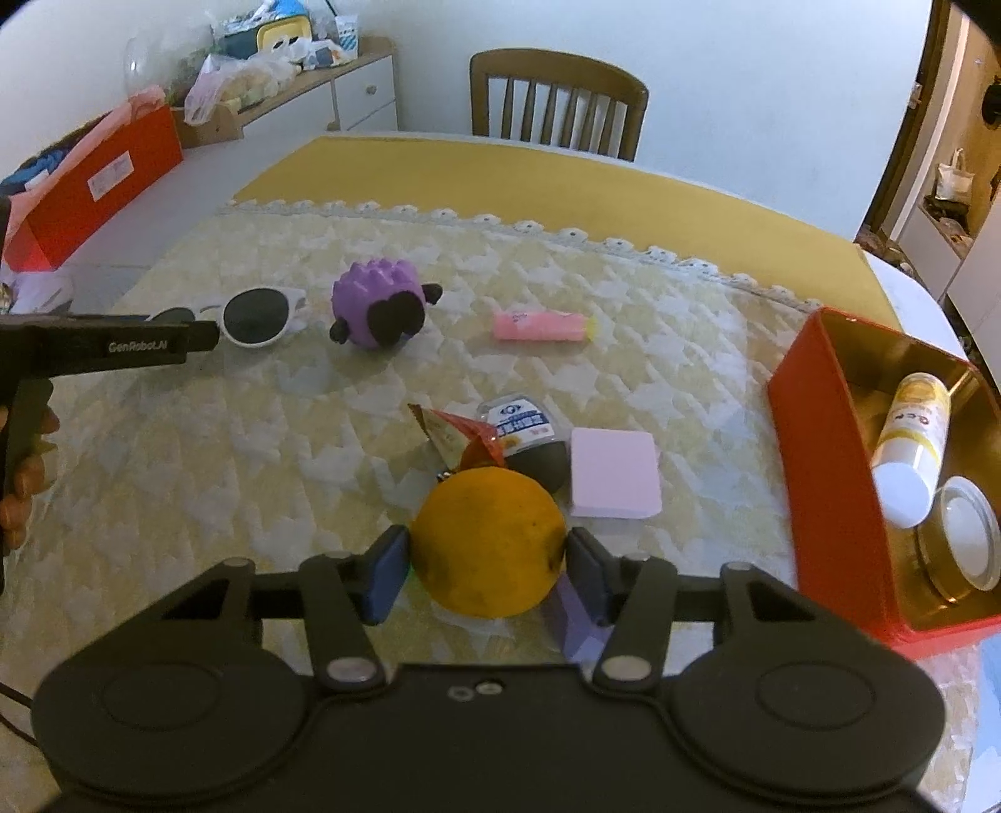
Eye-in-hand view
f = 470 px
Question: Were the photo reflected across its horizontal midline, where would the red tin seen at 826,488 end up, left or right?
Answer: right

Question: Of two statements, 'the red tin seen at 826,488 is left of the centre' and 'the red tin seen at 826,488 is right of the centre', which is false, the second or the first?
Answer: the first

